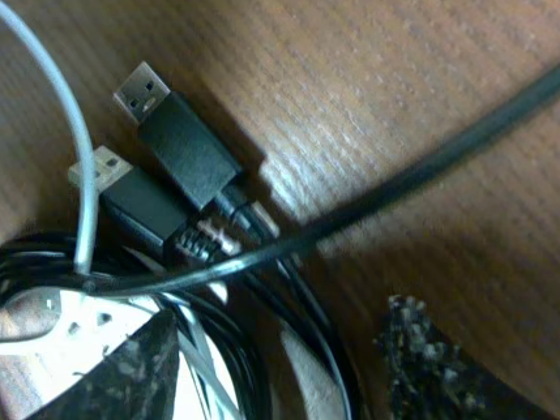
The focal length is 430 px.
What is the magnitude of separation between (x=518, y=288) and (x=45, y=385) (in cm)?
13.5

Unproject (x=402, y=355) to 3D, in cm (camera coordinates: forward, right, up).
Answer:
(9.2, 2.6, -3.1)

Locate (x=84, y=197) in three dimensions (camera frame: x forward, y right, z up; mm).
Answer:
(105, -49, 3)

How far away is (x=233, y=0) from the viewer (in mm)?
100

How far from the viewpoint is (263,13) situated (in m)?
0.098

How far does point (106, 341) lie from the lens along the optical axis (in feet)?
0.398

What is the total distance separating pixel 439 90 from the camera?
89 mm

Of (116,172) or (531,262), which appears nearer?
(531,262)

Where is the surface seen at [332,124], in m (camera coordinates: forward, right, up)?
(0.097, 0.012, 0.020)

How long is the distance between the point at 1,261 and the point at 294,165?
0.283 ft

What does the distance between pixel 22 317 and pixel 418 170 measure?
0.405 ft

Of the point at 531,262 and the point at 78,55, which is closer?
the point at 531,262

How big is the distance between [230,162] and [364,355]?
55 millimetres

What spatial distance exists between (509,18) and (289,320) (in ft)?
0.264

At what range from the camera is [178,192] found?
0.358ft

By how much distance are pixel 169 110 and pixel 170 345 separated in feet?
0.183

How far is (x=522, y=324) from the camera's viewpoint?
0.294 ft

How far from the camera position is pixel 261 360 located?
0.107 metres

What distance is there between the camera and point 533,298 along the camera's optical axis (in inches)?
3.49

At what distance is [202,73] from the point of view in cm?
10.4
